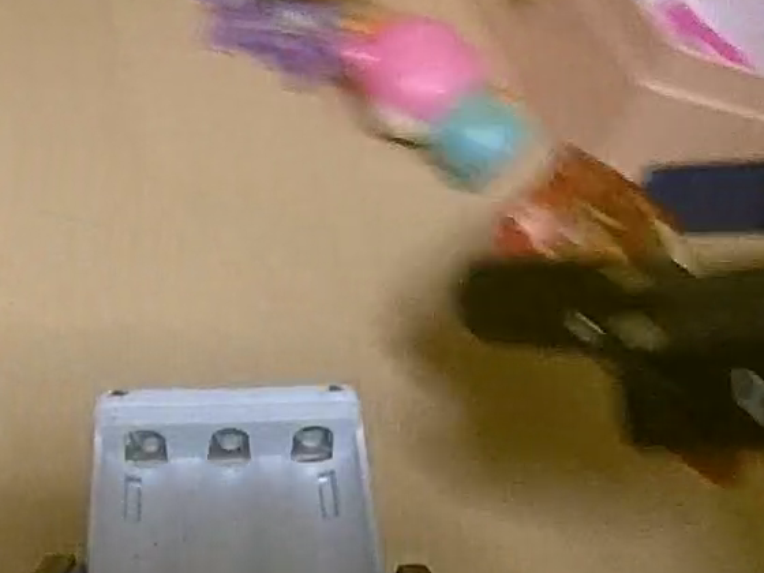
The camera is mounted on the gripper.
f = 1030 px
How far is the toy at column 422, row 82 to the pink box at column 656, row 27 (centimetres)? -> about 8.5 cm
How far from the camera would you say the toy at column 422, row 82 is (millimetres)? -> about 312 mm
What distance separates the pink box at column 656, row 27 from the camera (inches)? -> about 12.2 in
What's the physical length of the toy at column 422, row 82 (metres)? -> about 0.061 m
